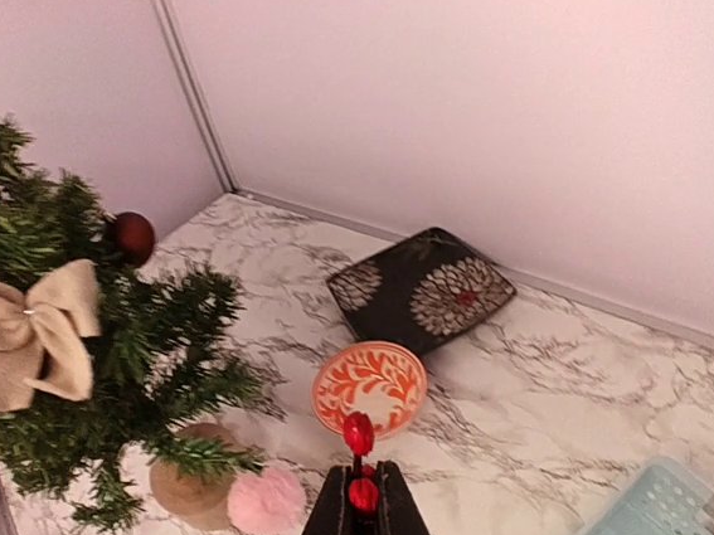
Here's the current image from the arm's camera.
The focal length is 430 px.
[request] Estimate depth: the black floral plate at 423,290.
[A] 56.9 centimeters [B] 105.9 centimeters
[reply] [A]
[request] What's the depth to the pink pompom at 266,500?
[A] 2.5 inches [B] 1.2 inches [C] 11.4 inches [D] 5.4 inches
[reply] [C]
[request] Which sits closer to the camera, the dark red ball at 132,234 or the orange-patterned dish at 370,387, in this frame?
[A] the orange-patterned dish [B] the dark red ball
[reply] [B]
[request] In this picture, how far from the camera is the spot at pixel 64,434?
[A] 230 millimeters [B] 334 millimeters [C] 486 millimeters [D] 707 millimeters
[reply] [A]
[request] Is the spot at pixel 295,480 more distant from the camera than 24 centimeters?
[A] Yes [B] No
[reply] [A]
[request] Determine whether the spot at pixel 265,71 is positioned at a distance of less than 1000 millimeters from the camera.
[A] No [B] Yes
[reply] [B]
